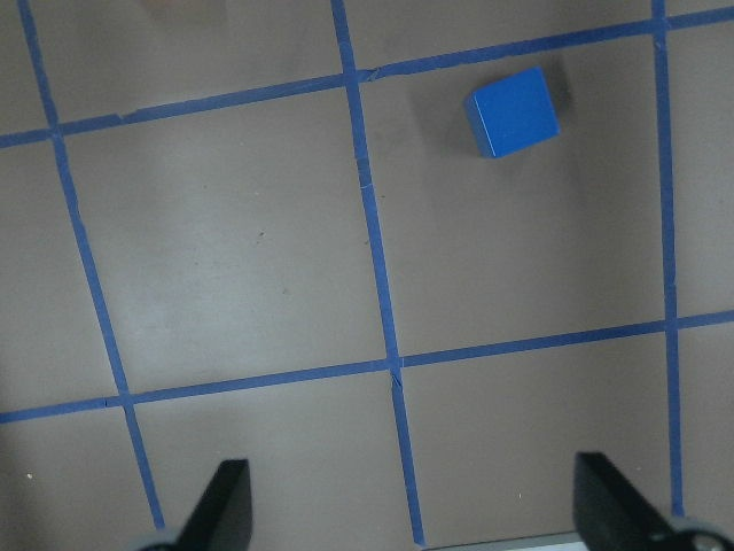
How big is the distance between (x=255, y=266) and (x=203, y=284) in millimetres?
48

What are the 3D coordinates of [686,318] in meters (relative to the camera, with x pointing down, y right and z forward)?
(0.040, 0.267, 0.451)

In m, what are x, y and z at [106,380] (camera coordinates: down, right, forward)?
(0.098, -0.243, 0.480)

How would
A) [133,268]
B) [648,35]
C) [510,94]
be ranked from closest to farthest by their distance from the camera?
[510,94] < [648,35] < [133,268]

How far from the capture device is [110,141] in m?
0.434

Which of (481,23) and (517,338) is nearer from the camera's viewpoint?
(481,23)

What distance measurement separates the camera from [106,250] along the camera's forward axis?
1.488ft

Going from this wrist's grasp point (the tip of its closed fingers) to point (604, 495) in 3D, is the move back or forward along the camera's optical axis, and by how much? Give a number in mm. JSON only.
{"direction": "back", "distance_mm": 34}

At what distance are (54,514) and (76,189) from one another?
12.53 inches

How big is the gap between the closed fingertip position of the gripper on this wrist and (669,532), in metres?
0.070

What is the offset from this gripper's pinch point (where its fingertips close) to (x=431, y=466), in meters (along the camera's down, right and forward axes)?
(0.119, 0.043, 0.329)

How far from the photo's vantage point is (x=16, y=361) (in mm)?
478

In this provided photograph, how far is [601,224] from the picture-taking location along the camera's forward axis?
437 millimetres

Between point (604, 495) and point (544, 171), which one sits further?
point (544, 171)

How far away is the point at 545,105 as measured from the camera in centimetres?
37.1

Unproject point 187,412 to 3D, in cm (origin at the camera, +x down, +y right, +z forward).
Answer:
(12.8, -17.0, 48.4)

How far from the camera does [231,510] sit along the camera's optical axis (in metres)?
0.125

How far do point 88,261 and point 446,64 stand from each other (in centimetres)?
34.1

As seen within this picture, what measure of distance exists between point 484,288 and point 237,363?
22.6 cm

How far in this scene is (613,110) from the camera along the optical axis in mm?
417

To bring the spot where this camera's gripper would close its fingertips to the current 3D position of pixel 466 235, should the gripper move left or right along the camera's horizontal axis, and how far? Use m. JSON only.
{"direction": "right", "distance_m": 0.066}

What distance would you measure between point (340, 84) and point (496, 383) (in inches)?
11.27

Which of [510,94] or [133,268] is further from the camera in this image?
[133,268]

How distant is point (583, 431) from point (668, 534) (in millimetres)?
397

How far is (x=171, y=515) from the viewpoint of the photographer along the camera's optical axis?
50.8 cm

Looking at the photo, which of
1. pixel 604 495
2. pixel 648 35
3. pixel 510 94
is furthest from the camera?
pixel 648 35

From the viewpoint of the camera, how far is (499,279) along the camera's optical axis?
0.449 meters
